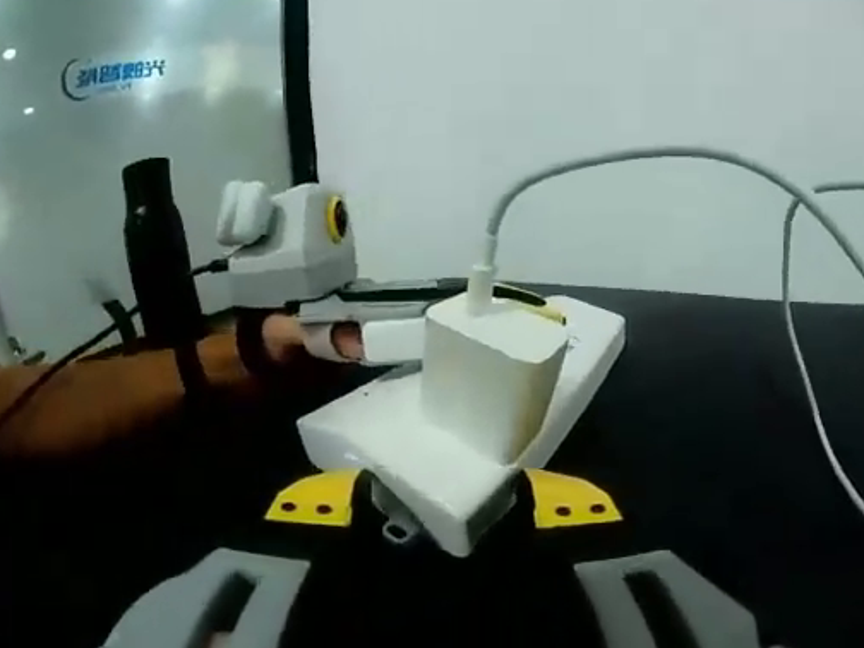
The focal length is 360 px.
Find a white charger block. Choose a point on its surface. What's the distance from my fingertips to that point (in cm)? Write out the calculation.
Where the fingertips would meet: at (479, 449), depth ~ 12.8 cm
White charger block: at (494, 359), depth ~ 11.0 cm
Forward = object depth - fingertip depth = 11.0 - 12.8 = -1.8 cm
Right of the fingertips ~ 0.2 cm
Down from the fingertips ~ -3.8 cm
Distance = sqrt(forward**2 + right**2 + down**2) = sqrt((-1.8)**2 + 0.2**2 + (-3.8)**2) = 4.2 cm
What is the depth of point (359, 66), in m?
0.58
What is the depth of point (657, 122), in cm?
33.2
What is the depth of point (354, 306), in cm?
18.2
